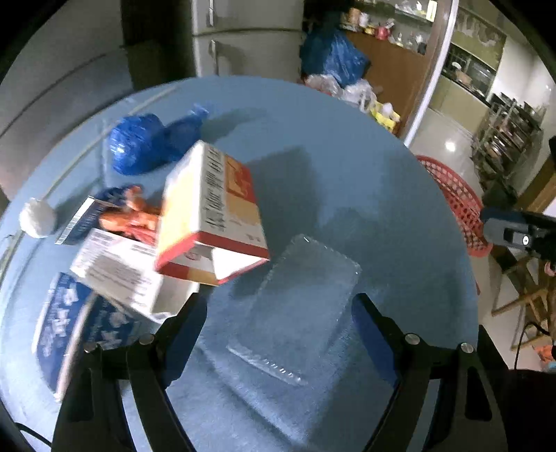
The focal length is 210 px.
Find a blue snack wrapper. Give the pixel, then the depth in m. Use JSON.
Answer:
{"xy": [104, 208], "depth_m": 0.139}

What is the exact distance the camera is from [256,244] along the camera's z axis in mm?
110

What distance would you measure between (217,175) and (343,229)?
0.357 feet

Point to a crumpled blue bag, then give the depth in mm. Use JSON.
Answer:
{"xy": [149, 142], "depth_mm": 166}

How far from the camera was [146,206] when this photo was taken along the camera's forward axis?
6.01 inches

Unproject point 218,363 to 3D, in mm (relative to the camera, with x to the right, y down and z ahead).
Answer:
(-37, 79, 113)

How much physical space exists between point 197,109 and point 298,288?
0.229 meters

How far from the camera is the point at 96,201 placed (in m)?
0.138

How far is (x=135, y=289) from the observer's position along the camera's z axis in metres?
0.115

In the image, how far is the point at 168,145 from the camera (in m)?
0.187

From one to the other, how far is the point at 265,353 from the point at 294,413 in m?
0.045

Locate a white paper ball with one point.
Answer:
(36, 217)

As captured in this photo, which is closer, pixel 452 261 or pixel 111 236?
pixel 111 236

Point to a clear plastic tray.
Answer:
[298,306]

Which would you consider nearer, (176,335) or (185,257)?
(176,335)

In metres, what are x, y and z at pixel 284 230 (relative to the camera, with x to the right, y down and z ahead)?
(0.006, -0.005, 0.168)

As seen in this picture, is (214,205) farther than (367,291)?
No

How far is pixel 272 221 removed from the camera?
172 mm

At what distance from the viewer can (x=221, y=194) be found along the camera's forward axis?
0.111m

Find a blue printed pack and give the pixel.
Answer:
(70,330)

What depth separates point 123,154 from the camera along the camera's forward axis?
154mm

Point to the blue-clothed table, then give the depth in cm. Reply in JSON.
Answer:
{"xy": [365, 194], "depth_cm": 19.6}

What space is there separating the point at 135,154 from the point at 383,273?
0.799ft
